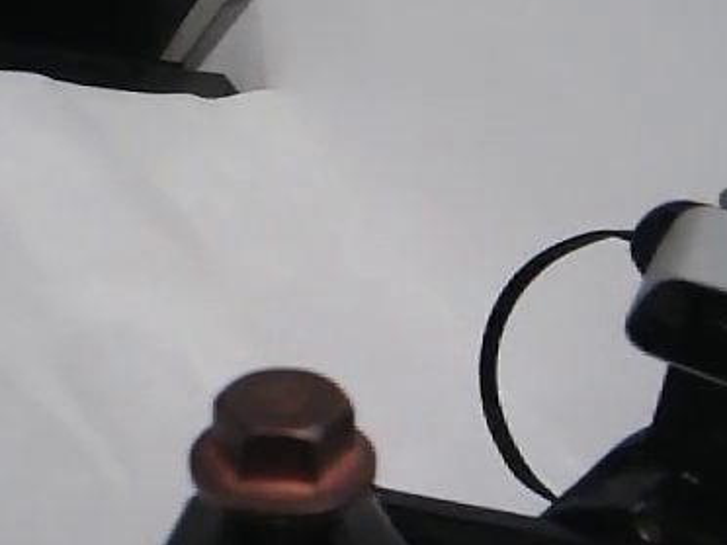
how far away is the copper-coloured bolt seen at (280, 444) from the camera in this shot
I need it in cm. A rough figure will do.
9 cm
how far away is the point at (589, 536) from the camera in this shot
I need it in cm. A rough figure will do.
19 cm
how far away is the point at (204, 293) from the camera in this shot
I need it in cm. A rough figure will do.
54 cm
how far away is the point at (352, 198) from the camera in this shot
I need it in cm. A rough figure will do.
78 cm
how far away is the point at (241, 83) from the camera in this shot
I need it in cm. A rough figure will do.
82 cm
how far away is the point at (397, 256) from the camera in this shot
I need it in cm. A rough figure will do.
76 cm
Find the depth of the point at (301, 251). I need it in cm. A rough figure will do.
67 cm
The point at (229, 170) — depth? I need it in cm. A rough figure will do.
67 cm
